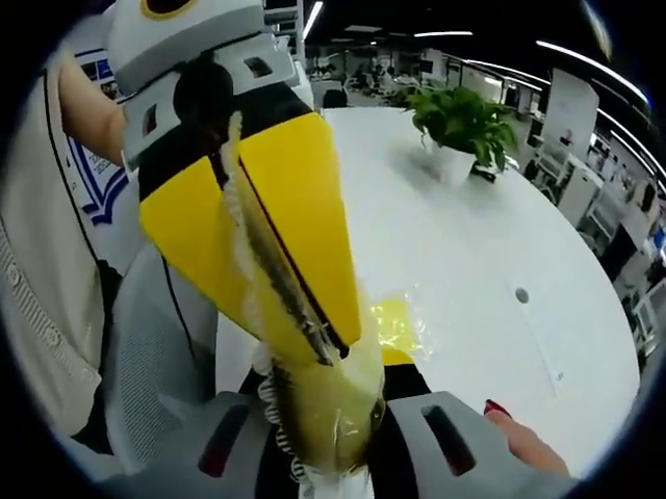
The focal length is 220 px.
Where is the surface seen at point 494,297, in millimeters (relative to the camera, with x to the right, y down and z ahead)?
(316, 102, 340)

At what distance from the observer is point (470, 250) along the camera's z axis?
1.408 ft

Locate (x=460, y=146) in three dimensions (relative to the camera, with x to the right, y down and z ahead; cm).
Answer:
(35.5, -28.3, 49.9)

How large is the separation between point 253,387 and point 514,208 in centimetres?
80.6

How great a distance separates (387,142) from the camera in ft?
2.85

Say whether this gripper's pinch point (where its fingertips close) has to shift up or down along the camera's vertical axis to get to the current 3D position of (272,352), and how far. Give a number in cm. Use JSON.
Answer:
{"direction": "up", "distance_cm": 2.3}

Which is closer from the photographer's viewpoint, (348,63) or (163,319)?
(163,319)

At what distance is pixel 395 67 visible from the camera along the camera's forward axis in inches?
157.57

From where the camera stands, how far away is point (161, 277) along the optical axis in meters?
0.28

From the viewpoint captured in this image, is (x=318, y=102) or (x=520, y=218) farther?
(x=318, y=102)

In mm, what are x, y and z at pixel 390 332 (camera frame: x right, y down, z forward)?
(78, 120, 282)

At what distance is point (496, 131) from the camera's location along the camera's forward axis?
16.28 inches

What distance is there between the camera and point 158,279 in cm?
27.2

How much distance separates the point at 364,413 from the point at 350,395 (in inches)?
0.42

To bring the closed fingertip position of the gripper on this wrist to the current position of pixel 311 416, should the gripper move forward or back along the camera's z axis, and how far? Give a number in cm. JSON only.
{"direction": "back", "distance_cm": 6.9}

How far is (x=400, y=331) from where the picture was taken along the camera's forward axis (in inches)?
11.12

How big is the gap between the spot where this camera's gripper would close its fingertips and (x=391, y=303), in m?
0.21

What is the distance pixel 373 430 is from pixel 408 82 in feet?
20.26

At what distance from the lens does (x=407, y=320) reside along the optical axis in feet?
0.96

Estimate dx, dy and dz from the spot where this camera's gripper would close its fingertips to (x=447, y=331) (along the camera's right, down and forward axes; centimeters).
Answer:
(17.6, 8.6, 18.2)

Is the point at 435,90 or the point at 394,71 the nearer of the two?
the point at 435,90

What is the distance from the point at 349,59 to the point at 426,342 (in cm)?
603.2

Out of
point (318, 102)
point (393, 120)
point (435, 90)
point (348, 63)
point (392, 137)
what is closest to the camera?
point (435, 90)

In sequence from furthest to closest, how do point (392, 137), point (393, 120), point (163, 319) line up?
point (393, 120)
point (392, 137)
point (163, 319)

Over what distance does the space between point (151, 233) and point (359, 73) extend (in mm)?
6181

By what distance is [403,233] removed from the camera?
47.3 cm

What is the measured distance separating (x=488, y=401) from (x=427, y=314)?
19.6 centimetres
